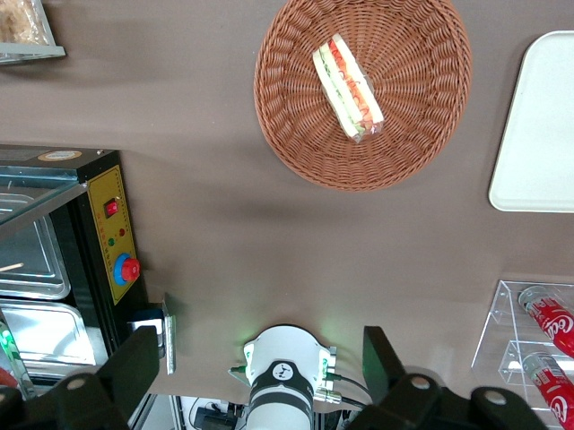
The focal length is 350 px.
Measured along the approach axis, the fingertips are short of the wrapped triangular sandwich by 31.3 cm.
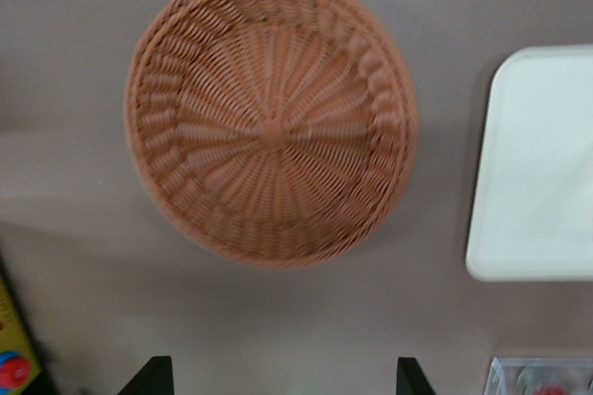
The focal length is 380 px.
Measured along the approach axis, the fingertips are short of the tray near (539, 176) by 29.0 cm.
